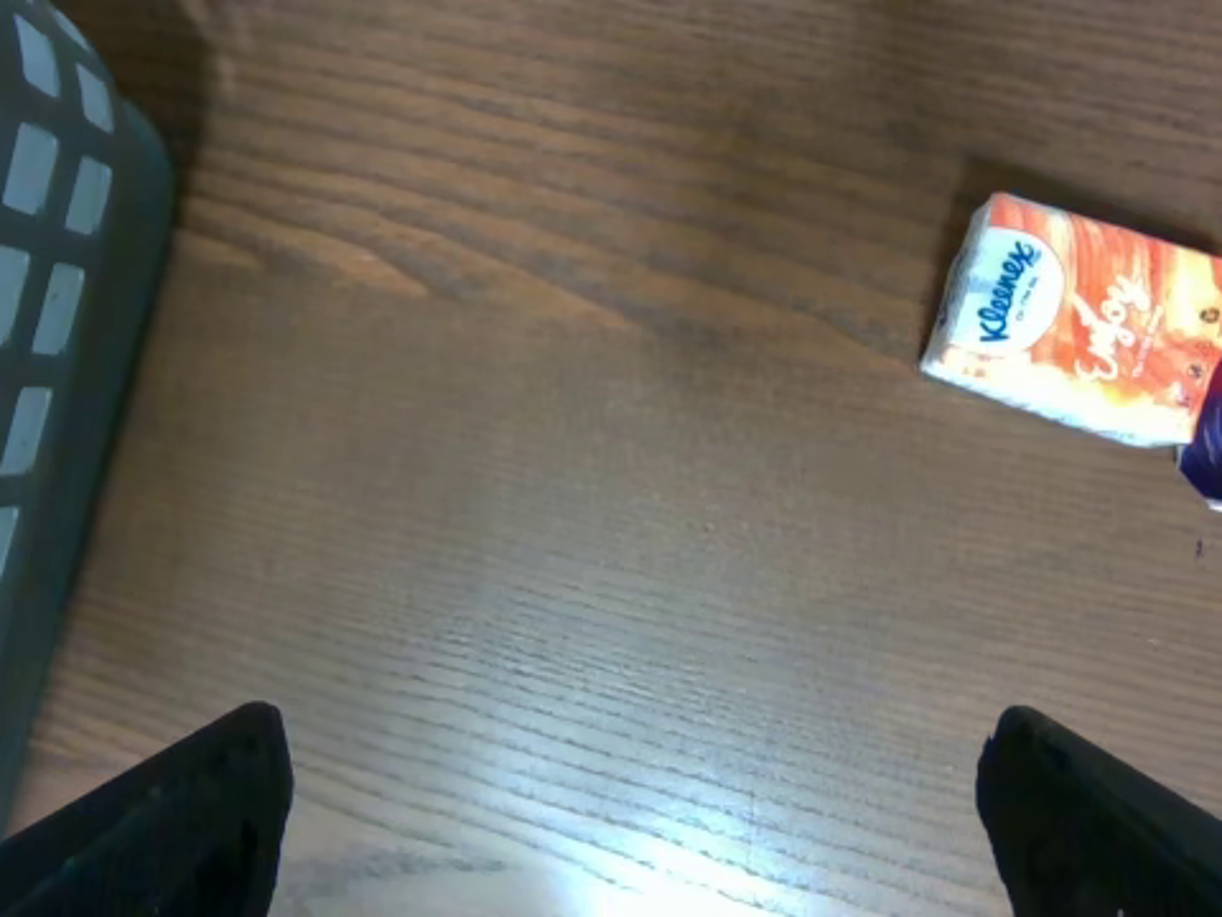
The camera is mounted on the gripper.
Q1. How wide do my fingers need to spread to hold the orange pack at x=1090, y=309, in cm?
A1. 7.5

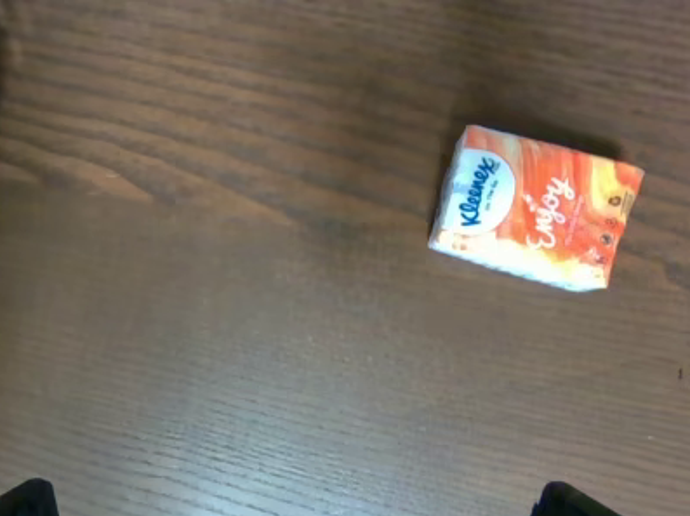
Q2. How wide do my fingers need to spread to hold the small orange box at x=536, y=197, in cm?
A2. 7.3

